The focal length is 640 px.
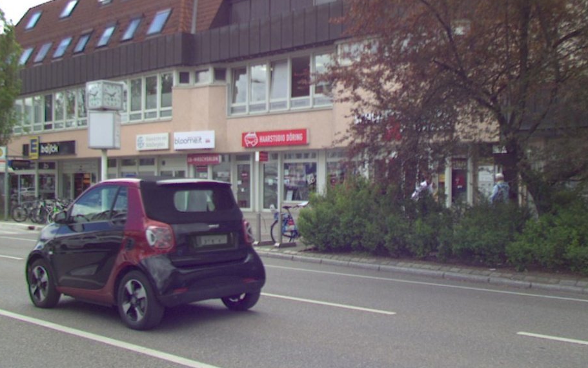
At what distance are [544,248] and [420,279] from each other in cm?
210

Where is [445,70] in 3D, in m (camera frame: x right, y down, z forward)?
(3.25, -2.37, 13.91)

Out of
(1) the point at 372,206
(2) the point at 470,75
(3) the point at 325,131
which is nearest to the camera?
(2) the point at 470,75

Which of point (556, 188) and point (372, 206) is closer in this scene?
point (556, 188)

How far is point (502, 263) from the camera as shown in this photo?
38.0 ft

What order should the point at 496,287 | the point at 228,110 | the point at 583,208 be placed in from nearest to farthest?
the point at 496,287, the point at 583,208, the point at 228,110

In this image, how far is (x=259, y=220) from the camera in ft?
19.5

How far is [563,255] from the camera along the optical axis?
35.5ft

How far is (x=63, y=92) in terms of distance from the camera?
122 ft

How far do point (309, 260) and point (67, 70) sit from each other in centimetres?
3333

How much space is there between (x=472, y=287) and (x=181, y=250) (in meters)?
5.65

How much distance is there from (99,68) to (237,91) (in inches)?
342

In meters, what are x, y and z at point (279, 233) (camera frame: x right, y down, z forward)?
(-0.14, 0.46, 6.16)

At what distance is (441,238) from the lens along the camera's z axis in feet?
43.3

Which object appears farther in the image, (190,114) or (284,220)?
(190,114)

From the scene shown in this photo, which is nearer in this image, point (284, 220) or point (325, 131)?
point (284, 220)

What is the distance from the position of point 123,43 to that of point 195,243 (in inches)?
1162

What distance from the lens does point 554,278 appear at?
10.2 metres

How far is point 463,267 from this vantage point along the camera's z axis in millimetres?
11582

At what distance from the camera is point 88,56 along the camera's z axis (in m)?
34.6

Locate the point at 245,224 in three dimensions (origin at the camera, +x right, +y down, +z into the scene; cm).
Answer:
(-44, 36, 580)

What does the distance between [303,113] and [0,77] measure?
1700 centimetres

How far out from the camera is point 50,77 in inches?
1468
